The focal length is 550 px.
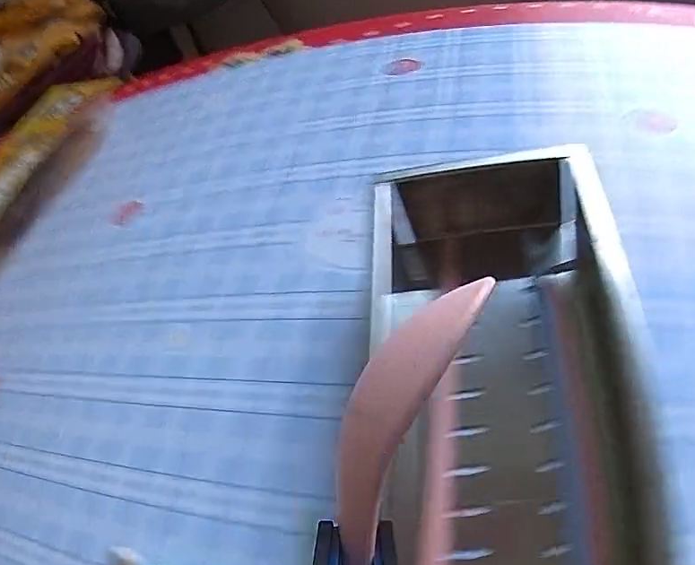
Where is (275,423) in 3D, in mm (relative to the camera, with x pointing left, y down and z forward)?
(31, 61, 233)

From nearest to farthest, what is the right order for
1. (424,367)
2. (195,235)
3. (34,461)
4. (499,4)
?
(424,367) → (34,461) → (195,235) → (499,4)

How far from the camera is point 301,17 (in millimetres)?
1168

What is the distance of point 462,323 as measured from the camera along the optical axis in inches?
4.43

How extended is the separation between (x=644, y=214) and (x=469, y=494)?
16.1 cm

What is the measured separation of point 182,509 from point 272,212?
176 mm

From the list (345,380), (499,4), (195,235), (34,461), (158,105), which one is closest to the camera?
(345,380)

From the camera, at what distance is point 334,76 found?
1.332 feet

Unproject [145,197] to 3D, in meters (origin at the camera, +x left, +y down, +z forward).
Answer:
(0.146, -0.067, 0.385)

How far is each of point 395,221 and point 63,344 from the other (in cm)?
22.5

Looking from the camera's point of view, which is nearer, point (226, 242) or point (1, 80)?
point (226, 242)

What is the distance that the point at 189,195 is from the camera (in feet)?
1.197

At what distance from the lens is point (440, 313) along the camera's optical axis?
117 millimetres

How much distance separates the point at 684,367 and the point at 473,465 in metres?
0.096

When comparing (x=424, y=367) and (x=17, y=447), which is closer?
(x=424, y=367)

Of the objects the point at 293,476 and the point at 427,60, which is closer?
the point at 293,476

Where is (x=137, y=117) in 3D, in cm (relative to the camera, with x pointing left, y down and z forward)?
(19.7, -16.5, 48.7)

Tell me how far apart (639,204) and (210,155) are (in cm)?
28.5

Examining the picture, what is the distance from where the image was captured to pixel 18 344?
33.7cm

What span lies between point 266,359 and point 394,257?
8.0 cm

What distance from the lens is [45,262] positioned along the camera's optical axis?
1.273 feet

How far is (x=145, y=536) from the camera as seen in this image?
0.217 meters

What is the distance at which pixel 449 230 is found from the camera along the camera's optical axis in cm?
26.1
